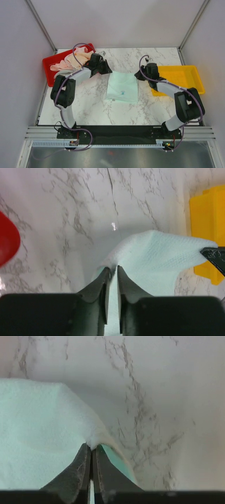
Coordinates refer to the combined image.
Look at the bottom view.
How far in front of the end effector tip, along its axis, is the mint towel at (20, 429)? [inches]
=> 2.9 inches
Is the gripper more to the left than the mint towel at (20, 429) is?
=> No
